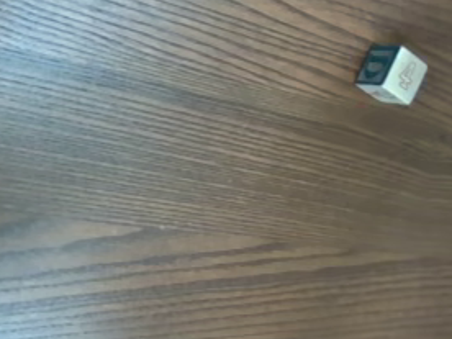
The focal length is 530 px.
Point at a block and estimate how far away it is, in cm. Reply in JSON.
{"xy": [390, 79], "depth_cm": 35.6}
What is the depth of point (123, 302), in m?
0.359
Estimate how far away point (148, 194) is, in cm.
34.2
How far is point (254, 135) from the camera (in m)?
0.361
